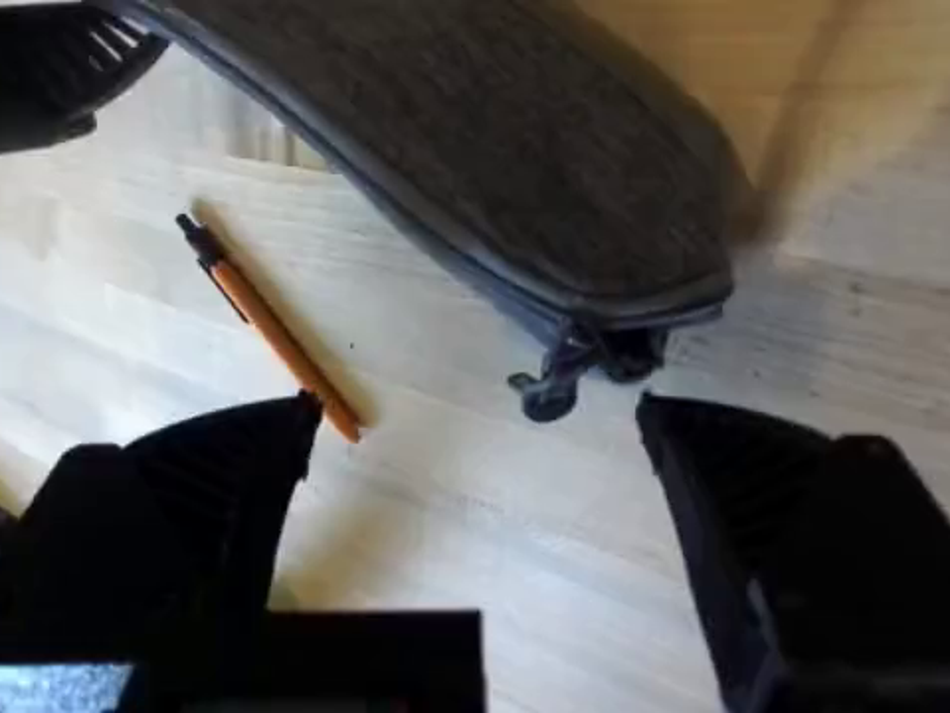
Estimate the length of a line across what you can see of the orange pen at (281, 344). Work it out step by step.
Physical size ≈ 14.7 cm
Endpoints: (179, 216), (358, 441)
Apparent size = √((358 − 179)² + (441 − 216)²) = 288 px
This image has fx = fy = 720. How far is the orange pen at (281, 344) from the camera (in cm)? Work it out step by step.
Depth = focal length × physical size / apparent size = 720 × 14.7 / 288 = 36.8 cm
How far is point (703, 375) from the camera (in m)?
0.253
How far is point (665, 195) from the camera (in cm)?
19.5
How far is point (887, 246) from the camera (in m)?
0.209
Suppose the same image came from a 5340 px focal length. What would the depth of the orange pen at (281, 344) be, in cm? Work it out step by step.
Depth = focal length × physical size / apparent size = 5340 × 14.7 / 288 = 272.6 cm
